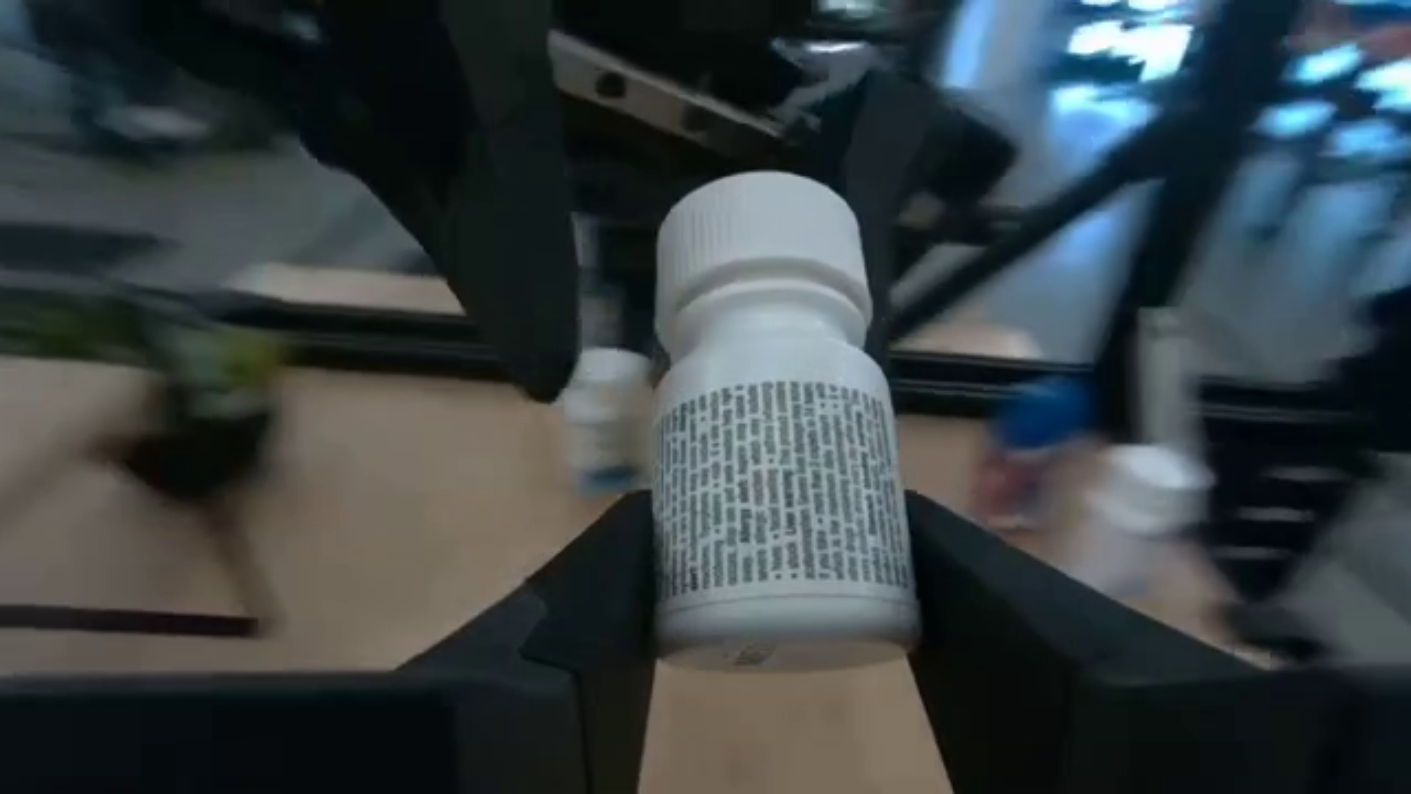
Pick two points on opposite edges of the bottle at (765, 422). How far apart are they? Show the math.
True span ~ 3.2 cm
Edge pixels: (655, 428), (893, 416)
Span in the image = sqrt((893 - 655)**2 + (428 - 416)**2) = 238 px
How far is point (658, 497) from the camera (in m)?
0.096
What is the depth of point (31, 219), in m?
2.848
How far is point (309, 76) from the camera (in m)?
0.137
